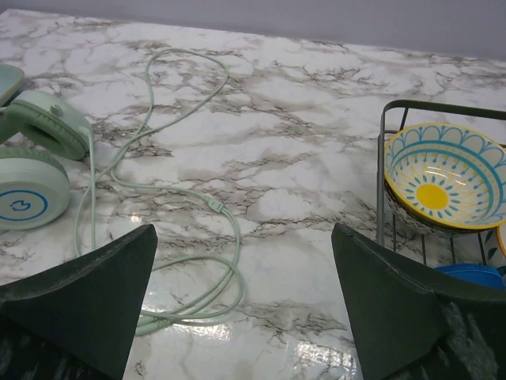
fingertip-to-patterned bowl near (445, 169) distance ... 28.4 centimetres
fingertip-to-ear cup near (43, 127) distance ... 34.9 centimetres
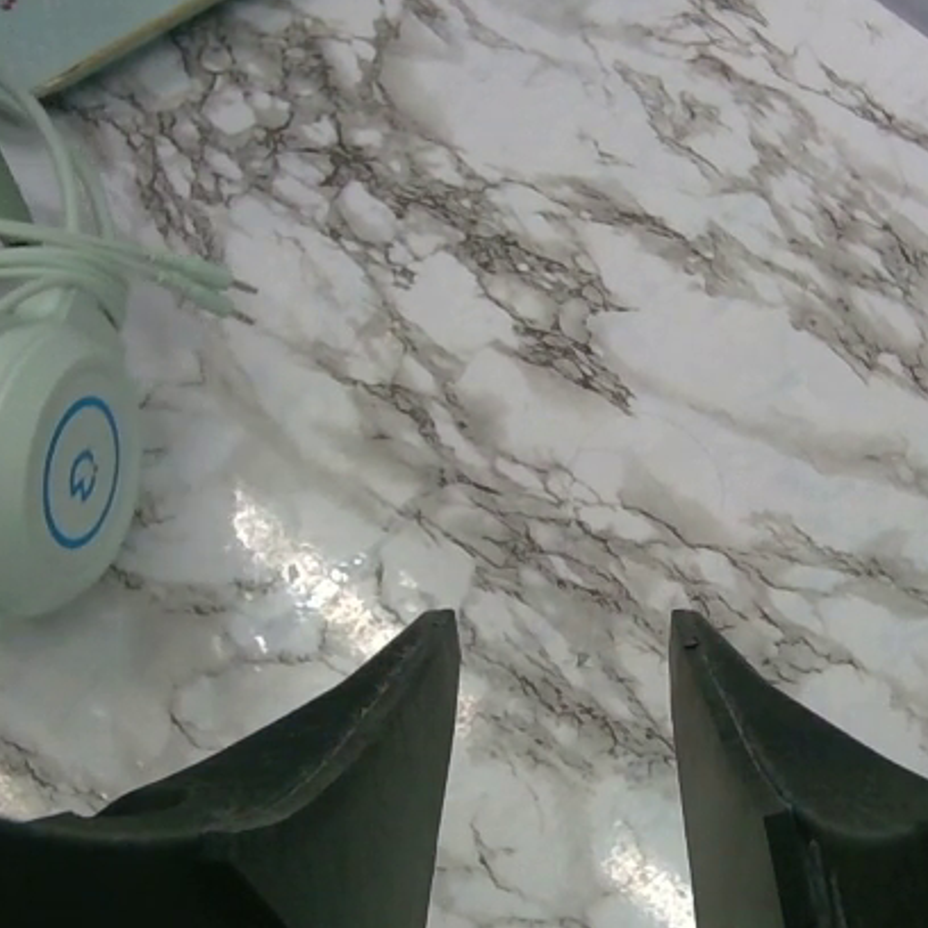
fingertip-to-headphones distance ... 20.4 centimetres
